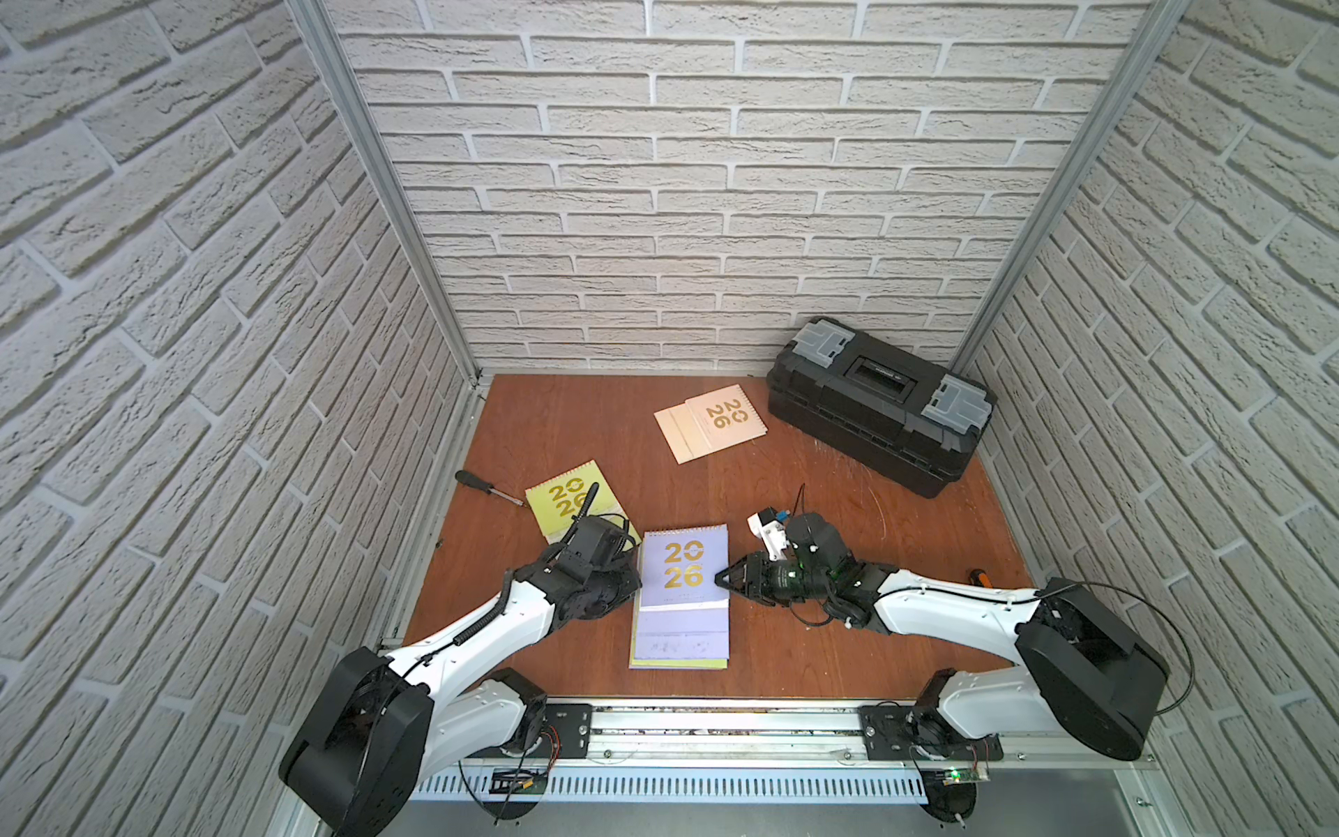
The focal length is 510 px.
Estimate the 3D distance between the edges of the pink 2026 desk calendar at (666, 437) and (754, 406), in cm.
21.5
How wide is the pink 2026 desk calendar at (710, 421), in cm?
14.2
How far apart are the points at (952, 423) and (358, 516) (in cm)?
104.5
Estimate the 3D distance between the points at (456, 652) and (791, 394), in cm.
76.5
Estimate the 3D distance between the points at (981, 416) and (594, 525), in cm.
72.7
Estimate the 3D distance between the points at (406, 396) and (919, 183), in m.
1.050
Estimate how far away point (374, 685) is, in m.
0.455
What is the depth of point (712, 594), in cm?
81.7
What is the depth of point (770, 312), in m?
1.148
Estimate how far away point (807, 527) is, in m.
0.690
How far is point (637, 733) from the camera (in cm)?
76.6
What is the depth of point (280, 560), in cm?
68.6
